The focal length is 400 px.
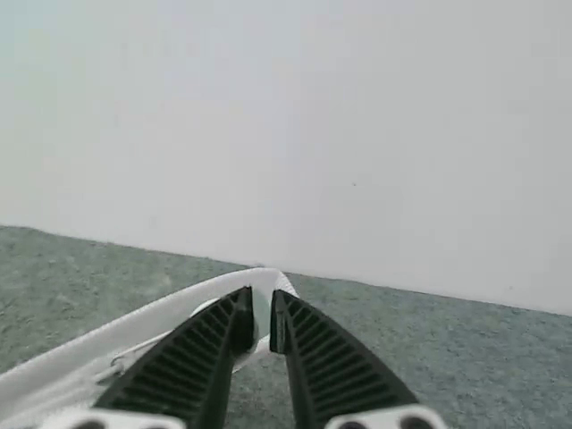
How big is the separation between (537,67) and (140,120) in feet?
1.271

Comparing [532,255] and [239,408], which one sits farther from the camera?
[532,255]

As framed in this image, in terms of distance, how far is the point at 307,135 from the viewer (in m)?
0.419

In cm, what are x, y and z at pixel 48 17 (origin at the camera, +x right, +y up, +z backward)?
(-25.0, 20.1, -40.8)

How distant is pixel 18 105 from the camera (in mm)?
442

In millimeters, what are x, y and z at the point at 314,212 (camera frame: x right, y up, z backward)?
(23, 3, -459)

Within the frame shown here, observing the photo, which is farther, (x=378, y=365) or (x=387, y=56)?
(x=387, y=56)

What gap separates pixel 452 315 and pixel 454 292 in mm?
35

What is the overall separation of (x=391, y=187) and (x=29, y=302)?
0.379 metres

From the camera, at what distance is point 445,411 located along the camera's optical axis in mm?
331

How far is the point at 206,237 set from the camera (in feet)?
1.606

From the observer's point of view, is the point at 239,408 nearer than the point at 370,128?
Yes

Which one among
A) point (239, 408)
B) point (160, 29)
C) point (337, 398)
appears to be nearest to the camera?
point (337, 398)

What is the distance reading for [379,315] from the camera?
16.99 inches

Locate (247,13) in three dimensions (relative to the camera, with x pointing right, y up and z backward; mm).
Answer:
(-43, 183, -368)

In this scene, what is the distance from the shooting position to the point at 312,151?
0.426 m

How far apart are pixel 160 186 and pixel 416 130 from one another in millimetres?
287

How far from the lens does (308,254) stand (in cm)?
48.3

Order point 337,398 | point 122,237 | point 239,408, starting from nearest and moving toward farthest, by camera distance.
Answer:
point 337,398 → point 239,408 → point 122,237

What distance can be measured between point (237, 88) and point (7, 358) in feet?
1.017

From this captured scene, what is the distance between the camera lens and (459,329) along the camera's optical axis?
0.427 meters

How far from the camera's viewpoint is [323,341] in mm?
100

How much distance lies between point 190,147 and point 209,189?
2.08 inches
